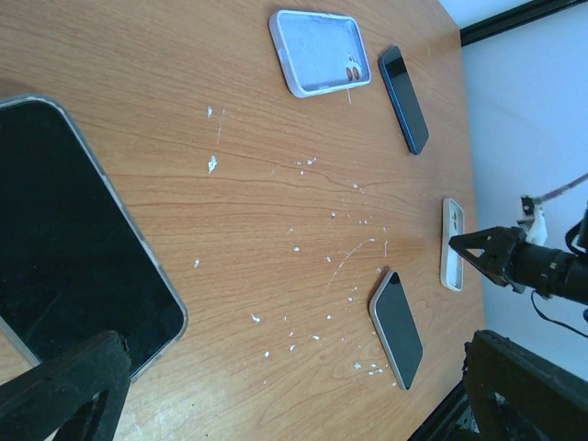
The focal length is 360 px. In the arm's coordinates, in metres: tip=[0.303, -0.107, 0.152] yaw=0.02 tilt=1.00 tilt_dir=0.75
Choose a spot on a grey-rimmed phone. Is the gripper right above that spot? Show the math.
Grey-rimmed phone: at (73, 248)
Going straight down, the gripper lands at: (96, 317)
Error right in the image ~ -0.014 m
Error up in the image ~ 0.034 m
Image right, in the arm's axes = (cos(yaw), sin(yaw)) = (cos(0.02), sin(0.02)) = (1.000, 0.020)
Image up, in the arm's axes = (-sin(yaw), cos(yaw)) = (-0.020, 1.000)
Move = error right * image right + error up * image up = -0.014 * (1.000, 0.020) + 0.034 * (-0.020, 1.000) = (-0.015, 0.034) m
New position = tip + move = (0.303, -0.107) + (-0.015, 0.034) = (0.288, -0.073) m
Distance to move = sqrt((-0.015)**2 + 0.034**2) = 0.037 m
Lined up (within 0.02 m)? 0.037 >= 0.02, so no
